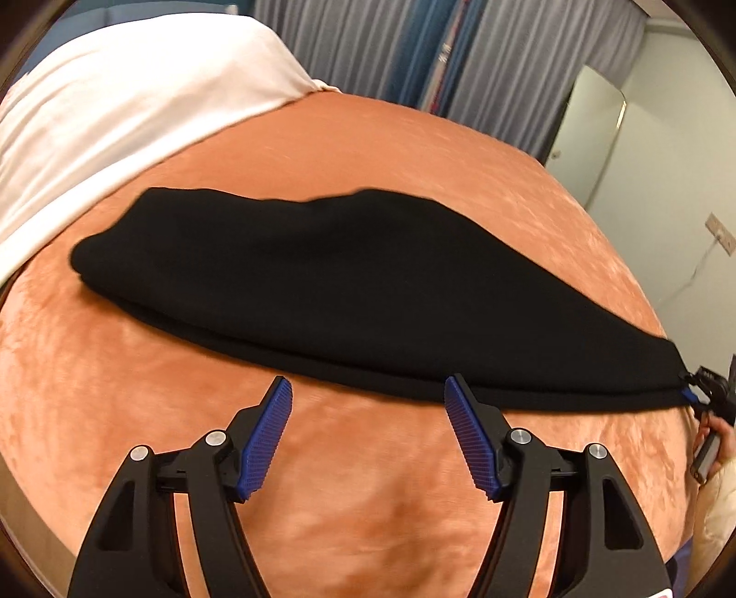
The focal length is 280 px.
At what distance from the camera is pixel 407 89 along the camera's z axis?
145.0 centimetres

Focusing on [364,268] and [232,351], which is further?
[364,268]

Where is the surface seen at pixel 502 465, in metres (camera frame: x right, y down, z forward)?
(0.037, 0.044, 0.064)

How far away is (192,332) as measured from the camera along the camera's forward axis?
176mm

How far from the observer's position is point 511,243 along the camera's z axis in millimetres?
393

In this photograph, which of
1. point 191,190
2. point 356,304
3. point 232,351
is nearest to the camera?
point 232,351

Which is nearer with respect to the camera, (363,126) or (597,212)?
(363,126)

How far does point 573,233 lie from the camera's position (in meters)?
0.538

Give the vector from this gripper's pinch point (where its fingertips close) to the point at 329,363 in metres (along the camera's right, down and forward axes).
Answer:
(-0.027, 0.002, 0.059)

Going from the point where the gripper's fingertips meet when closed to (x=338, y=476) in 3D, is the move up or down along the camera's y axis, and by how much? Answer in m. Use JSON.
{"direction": "down", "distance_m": 0.063}

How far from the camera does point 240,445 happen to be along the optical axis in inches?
2.79

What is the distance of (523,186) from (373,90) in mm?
1437

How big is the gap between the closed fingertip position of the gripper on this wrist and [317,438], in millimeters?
61

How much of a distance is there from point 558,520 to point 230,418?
0.250m

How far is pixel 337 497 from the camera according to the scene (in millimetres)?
136

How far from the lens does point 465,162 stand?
2.135 feet

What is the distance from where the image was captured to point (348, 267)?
251mm

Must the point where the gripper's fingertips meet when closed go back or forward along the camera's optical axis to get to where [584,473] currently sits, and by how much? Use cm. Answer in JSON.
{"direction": "back", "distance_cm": 7.5}

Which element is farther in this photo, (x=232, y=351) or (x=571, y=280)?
(x=571, y=280)

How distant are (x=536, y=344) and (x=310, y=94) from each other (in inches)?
52.34

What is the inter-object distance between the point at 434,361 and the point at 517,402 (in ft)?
0.263

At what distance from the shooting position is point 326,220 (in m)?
0.282

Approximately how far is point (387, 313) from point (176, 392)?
0.168 m

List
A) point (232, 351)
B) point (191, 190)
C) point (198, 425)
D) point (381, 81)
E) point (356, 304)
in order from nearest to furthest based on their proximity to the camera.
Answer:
point (198, 425)
point (232, 351)
point (356, 304)
point (191, 190)
point (381, 81)

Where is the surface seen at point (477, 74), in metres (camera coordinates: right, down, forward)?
(0.686, -1.488, 1.272)

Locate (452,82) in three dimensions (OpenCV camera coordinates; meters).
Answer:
(0.529, -1.442, 1.353)

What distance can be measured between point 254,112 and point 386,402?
0.796m
